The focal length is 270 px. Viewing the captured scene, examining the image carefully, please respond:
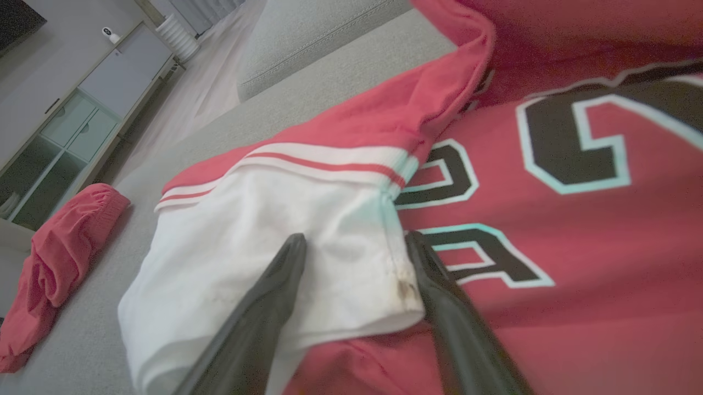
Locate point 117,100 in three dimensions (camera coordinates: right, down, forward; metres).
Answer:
(-1.737, -0.885, 1.937)

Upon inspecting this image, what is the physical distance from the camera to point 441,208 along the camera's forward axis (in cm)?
9.8

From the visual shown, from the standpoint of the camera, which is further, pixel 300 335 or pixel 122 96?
pixel 122 96

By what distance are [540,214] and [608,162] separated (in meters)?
0.02

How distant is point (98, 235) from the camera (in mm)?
266

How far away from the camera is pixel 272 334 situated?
77 millimetres

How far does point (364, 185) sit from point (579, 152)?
0.07 m

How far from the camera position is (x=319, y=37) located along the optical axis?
415mm

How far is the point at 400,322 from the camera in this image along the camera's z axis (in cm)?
8.3

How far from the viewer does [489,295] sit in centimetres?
8.3

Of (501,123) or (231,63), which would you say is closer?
(501,123)

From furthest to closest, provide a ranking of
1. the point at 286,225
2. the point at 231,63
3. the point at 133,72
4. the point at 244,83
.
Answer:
the point at 133,72 → the point at 231,63 → the point at 244,83 → the point at 286,225

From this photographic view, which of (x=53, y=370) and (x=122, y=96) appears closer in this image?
(x=53, y=370)

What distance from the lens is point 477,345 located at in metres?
0.06

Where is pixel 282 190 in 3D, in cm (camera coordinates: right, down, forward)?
(-2.9, -1.2, 11.2)

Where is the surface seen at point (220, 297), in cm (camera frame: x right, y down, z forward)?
(-4.8, 2.8, 9.8)

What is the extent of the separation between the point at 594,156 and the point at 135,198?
0.40 meters

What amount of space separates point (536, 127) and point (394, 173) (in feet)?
0.16

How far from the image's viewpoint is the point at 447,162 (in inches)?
3.90

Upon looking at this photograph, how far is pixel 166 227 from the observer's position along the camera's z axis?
0.468ft

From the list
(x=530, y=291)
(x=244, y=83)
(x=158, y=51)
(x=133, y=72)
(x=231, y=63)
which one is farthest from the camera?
(x=158, y=51)

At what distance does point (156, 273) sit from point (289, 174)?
0.240 ft
